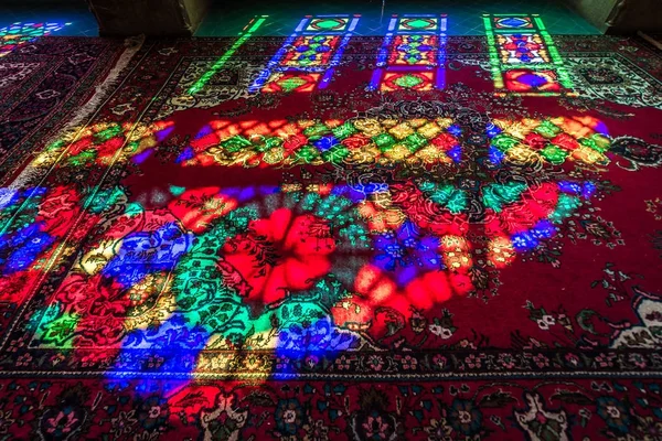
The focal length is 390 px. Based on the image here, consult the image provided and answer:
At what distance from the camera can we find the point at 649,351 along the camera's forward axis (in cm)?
143

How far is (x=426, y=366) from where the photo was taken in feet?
4.70

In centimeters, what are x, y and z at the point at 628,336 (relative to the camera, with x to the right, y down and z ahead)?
(113, 44, 148)

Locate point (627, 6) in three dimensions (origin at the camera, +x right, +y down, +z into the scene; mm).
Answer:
(2414, -1748, 3172)

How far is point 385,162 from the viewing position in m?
2.28

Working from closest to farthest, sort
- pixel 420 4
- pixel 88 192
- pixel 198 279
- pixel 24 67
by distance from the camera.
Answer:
1. pixel 198 279
2. pixel 88 192
3. pixel 24 67
4. pixel 420 4

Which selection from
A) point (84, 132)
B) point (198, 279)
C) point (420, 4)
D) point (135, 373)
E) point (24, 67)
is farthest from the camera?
point (420, 4)

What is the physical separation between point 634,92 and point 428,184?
180cm

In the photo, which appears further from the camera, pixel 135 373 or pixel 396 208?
pixel 396 208

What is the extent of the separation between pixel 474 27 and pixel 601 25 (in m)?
1.05

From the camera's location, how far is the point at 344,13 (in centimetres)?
400

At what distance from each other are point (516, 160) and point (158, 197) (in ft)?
6.66

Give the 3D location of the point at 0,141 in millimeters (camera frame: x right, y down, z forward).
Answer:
(-2135, -510, 2516)

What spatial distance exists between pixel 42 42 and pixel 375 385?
14.1 feet

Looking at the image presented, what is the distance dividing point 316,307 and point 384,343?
32 cm

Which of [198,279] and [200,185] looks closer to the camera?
[198,279]

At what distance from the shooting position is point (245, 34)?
3.65 meters

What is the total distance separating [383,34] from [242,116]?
174cm

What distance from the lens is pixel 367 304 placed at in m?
1.63

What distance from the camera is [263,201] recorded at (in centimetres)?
210

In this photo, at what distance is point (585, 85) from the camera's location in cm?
279

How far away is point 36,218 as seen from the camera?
202 centimetres
